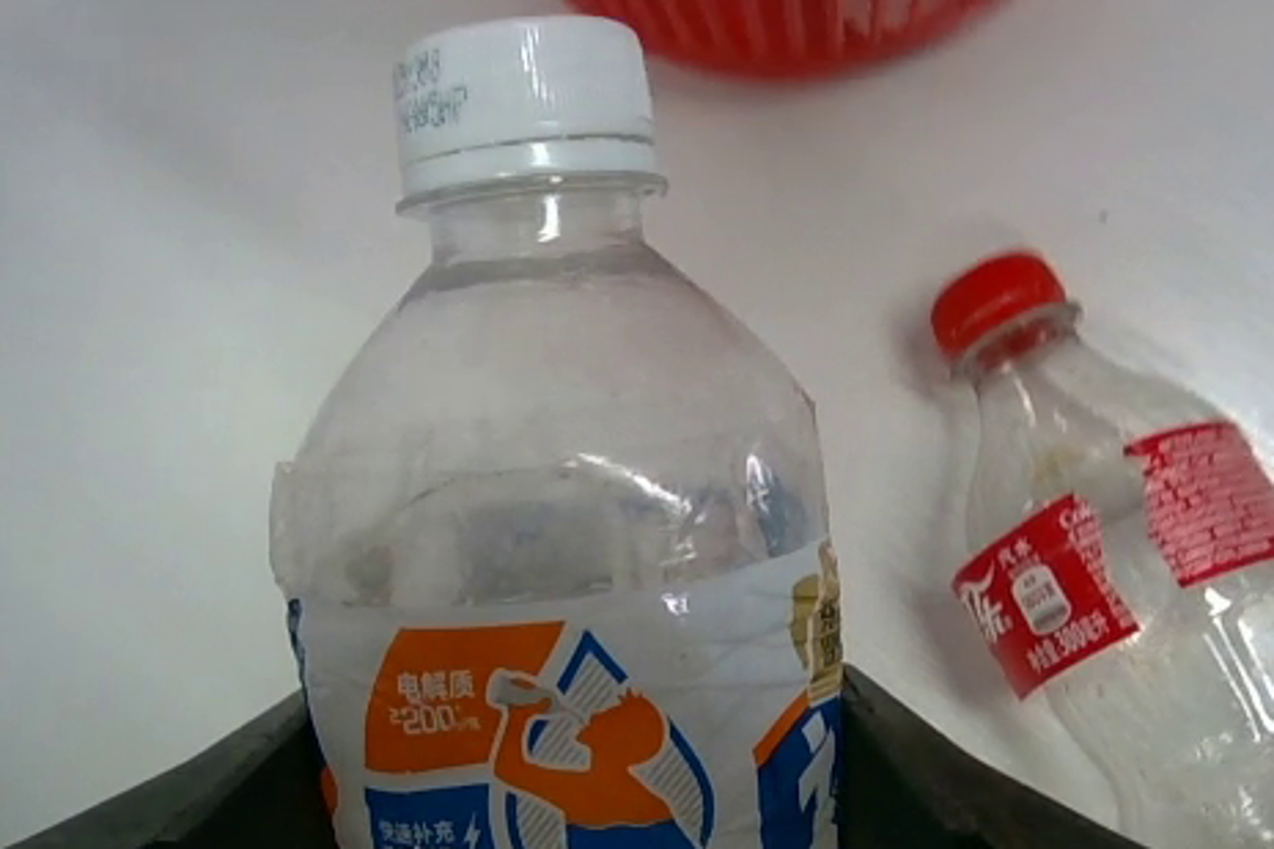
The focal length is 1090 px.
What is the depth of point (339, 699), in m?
0.113
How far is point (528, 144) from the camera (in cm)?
11.4
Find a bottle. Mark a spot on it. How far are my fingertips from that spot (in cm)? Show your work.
Where the fingertips would meet: at (593, 693), depth ≈ 14.9 cm
Bottle: at (556, 559), depth ≈ 10.7 cm
Ahead = object depth − fingertip depth = 10.7 − 14.9 = -4.2 cm
Right of the fingertips ≈ -0.2 cm
Down from the fingertips ≈ -1.9 cm
Distance = √(ahead² + right² + down²) = √((-4.2)² + (-0.2)² + (-1.9)²) = 4.6 cm
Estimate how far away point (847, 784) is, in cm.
12.4
